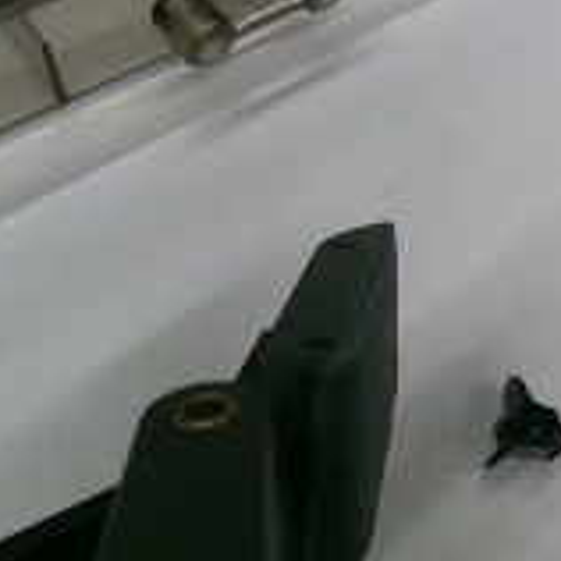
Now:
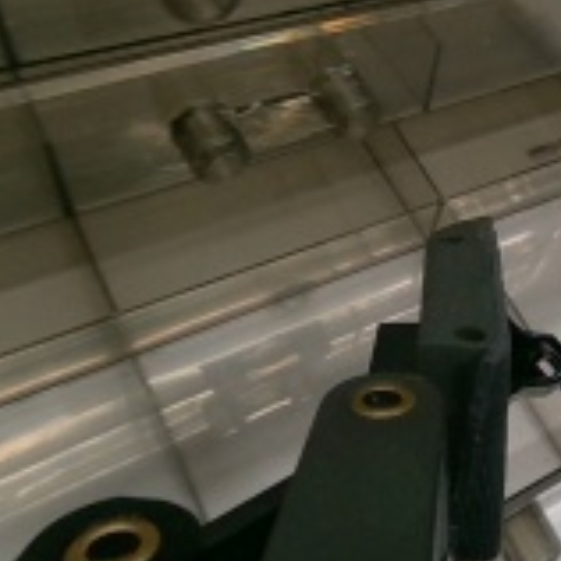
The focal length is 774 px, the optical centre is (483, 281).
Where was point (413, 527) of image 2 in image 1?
on the gripper
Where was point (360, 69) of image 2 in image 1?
out of view
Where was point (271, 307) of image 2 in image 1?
out of view
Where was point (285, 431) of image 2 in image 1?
out of view
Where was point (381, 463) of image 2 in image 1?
on the gripper
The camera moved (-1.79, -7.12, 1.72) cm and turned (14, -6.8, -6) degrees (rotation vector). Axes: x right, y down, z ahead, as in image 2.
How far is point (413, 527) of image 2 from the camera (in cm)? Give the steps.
Same point in image 1: it moves with the camera, so can't triangulate
Depth ≈ 4.8 cm
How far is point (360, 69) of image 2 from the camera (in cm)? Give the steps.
Same point in image 1: out of view, so can't triangulate
Depth ≈ 14.2 cm
